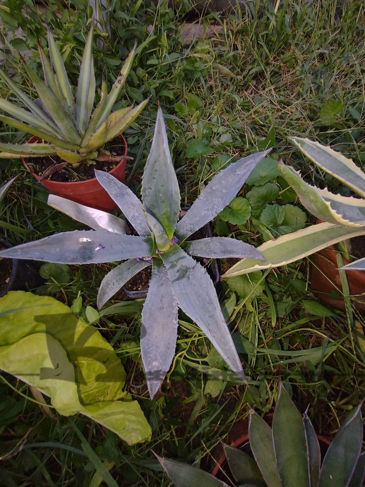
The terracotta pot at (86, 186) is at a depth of 54.7 centimeters.
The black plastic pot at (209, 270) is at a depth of 53.7 centimeters.
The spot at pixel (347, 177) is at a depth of 46.9 centimeters.
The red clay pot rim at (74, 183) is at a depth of 53.8 centimeters.
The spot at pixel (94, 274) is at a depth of 60.7 centimeters.
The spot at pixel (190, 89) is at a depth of 77.2 centimeters.
